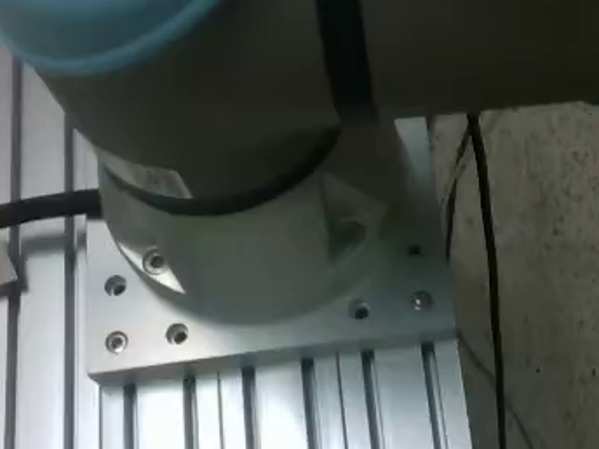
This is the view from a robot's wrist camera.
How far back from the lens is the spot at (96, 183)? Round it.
~59 cm
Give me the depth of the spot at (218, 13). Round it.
~34 cm
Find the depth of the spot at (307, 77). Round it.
~36 cm
